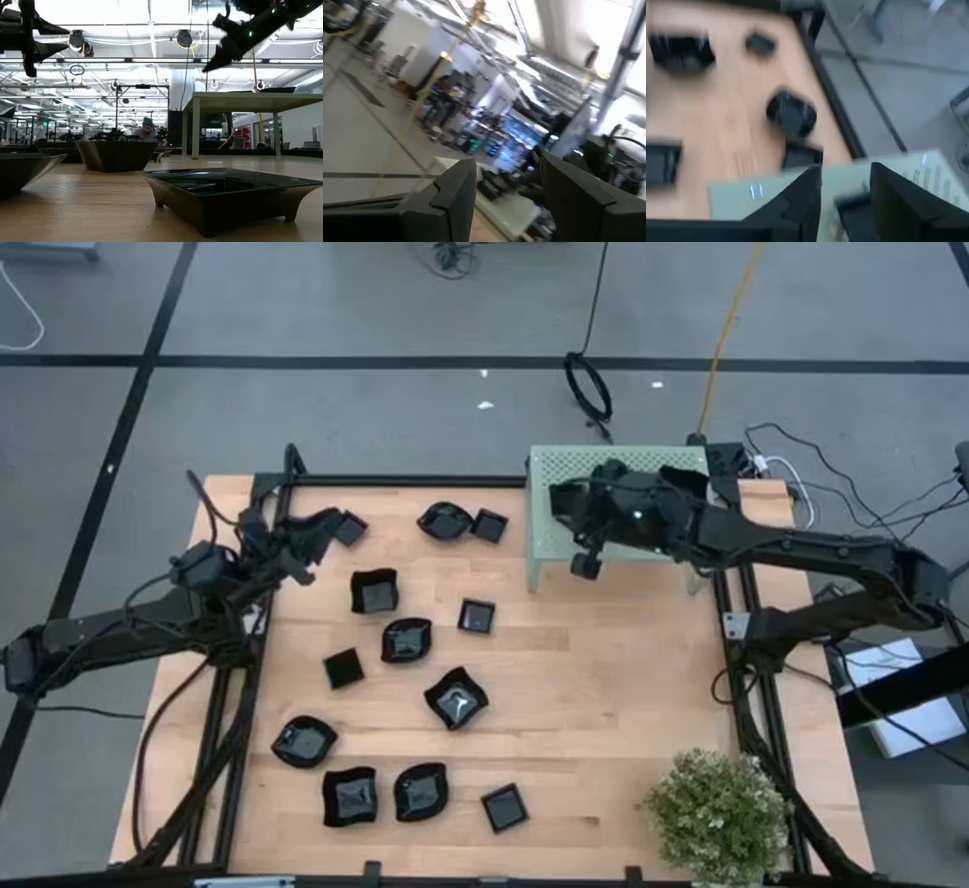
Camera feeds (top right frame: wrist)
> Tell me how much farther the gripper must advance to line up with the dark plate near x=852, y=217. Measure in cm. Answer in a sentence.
Depth-wise, along the approach, the dark plate near x=852, y=217 lies in front of the fingers by 4.1 cm.
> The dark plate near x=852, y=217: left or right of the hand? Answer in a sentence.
Relative to the end effector, the dark plate near x=852, y=217 falls on the right.
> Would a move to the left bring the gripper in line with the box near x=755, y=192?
yes
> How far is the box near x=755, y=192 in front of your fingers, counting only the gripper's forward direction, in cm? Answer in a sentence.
Along where the gripper points, the separation between its tips and the box near x=755, y=192 is 3.9 cm.
